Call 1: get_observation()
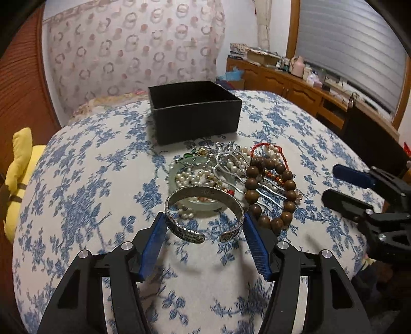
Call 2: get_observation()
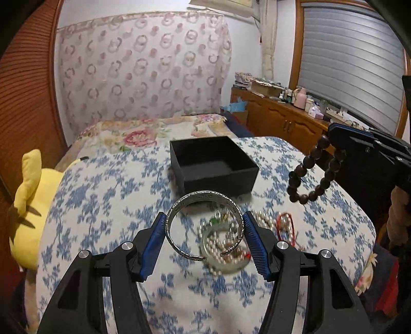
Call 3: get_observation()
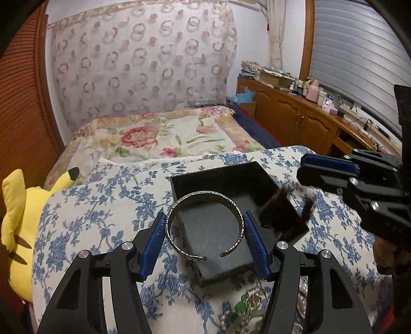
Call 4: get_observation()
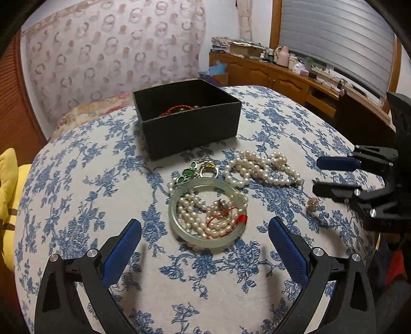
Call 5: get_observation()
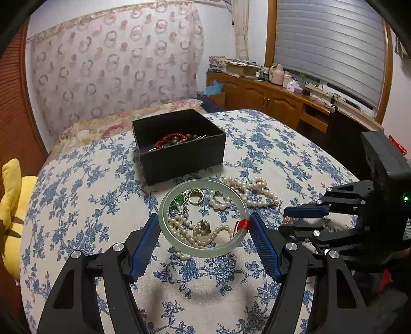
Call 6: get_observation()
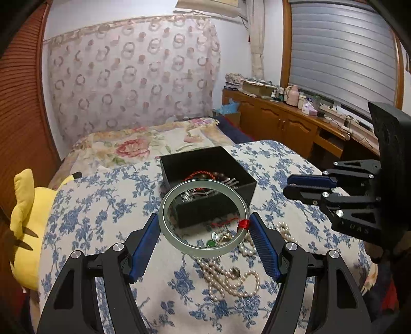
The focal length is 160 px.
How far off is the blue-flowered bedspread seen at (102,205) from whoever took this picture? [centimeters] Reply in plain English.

About 25.2 centimeters.

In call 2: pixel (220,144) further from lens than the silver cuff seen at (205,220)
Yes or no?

yes

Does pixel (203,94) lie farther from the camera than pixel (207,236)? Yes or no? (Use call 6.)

yes

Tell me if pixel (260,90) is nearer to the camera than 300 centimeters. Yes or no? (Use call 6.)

yes

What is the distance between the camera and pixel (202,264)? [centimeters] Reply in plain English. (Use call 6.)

The depth is 18.1 centimeters.

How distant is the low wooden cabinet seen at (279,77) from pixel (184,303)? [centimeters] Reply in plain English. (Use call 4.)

~160.2 centimeters

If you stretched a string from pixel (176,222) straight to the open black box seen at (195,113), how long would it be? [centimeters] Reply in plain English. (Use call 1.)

Around 15.1 centimeters.

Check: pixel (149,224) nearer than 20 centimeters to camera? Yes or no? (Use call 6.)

yes

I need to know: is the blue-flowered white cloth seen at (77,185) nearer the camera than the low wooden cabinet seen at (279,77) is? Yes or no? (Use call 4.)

yes

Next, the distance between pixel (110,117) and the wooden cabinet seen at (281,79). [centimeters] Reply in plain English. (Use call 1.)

156.8 centimeters or so.

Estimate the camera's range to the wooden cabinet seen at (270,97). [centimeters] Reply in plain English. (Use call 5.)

Depth: 131.0 centimeters.

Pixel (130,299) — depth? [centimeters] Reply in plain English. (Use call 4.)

I'd say 8.7 centimeters.

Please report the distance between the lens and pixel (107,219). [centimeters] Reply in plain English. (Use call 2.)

It's 21.1 centimeters away.

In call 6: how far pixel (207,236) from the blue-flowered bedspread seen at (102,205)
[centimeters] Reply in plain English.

20.4 centimeters or so.

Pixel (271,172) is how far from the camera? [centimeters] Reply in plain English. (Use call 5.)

25.5 centimeters, roughly.

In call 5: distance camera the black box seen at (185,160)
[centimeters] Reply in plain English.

Close to 22.3 centimeters.

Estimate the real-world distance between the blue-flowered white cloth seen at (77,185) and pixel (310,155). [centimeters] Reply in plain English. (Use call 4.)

Just about 34.7 centimeters.

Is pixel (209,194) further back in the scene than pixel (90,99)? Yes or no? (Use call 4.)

no

